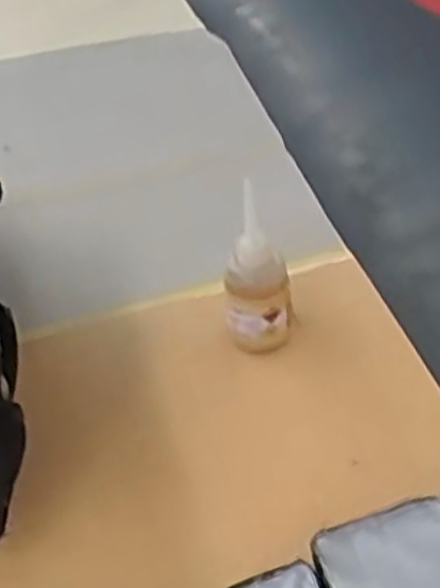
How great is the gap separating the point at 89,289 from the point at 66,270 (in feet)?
0.117

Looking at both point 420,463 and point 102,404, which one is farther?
point 102,404

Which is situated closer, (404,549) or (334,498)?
(404,549)

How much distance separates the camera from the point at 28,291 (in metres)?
0.985

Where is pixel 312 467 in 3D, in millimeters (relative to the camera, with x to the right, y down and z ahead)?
(80, 149, 728)

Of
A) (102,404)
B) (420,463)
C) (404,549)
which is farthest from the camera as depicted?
(102,404)

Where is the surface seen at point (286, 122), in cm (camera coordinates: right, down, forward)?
(19.2, -49.2, 240.9)

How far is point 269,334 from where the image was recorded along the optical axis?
2.605 ft

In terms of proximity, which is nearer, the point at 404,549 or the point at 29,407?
the point at 404,549

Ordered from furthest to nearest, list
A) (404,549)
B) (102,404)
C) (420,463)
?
(102,404) > (420,463) > (404,549)

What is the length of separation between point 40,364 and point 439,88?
1849 millimetres

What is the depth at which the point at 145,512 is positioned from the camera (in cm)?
70.6

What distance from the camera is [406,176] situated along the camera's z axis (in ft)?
7.693

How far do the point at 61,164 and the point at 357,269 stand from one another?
1.674 feet

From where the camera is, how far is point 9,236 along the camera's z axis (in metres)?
0.980

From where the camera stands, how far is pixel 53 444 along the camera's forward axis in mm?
755

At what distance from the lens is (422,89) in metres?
2.382

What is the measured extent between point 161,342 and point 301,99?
5.707 feet

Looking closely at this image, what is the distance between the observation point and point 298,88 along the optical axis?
2428 mm

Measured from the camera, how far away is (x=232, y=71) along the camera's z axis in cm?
130.5

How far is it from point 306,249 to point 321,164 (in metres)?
1.436

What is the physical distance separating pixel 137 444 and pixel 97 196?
1.285ft

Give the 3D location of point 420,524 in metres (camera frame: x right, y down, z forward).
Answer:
(0.152, 0.174, 0.638)
